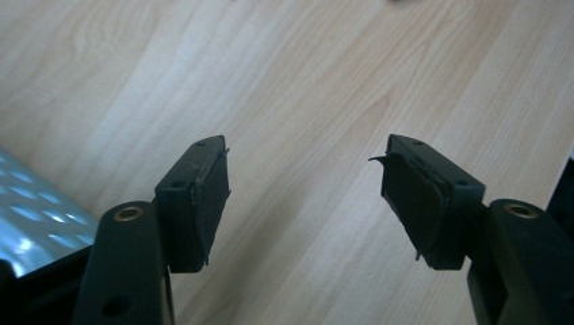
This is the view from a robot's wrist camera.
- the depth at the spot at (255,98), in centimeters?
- approximately 16.9 cm
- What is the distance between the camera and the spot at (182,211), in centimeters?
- approximately 7.3 cm
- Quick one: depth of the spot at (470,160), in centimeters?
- approximately 18.2 cm
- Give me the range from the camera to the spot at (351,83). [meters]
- approximately 0.180 m
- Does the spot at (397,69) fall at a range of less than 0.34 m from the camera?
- yes
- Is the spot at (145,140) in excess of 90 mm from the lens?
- yes
